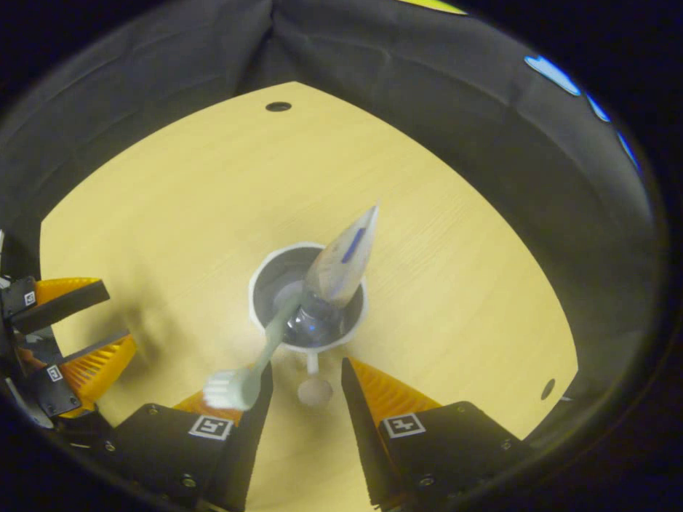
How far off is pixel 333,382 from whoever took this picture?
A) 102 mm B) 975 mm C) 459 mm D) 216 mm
D
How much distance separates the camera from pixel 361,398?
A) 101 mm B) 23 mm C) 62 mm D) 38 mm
A
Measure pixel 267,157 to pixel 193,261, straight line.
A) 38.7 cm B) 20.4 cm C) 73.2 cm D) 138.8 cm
B
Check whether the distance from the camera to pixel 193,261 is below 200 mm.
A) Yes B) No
B
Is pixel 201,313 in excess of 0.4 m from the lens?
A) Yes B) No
B
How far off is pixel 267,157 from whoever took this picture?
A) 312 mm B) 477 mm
A
